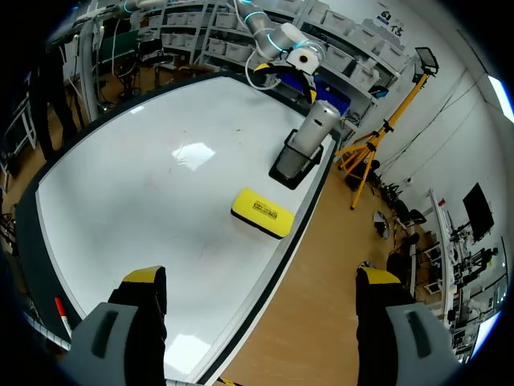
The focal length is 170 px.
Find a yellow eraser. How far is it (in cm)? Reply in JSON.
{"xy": [252, 208], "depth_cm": 29.1}
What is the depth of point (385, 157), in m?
1.948
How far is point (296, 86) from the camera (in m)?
1.548
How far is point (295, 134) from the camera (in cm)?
31.8
